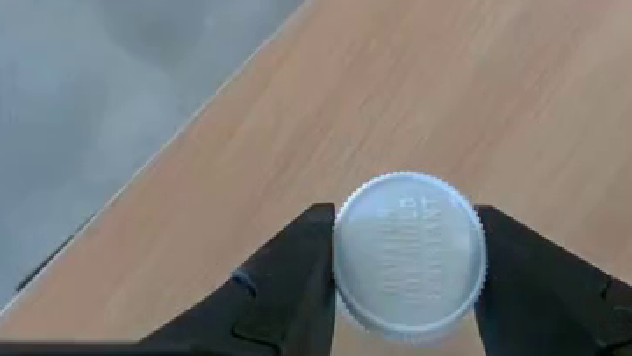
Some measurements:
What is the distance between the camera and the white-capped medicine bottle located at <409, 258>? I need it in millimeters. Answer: around 93 mm
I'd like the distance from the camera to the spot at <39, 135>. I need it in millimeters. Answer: around 1269 mm
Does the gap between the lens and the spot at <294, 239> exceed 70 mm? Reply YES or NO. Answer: YES
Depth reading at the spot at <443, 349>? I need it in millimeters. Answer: around 152 mm
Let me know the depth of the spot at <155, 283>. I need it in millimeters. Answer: around 162 mm
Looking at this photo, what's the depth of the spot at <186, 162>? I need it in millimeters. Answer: around 174 mm
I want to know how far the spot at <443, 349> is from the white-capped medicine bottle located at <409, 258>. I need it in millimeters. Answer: around 70 mm
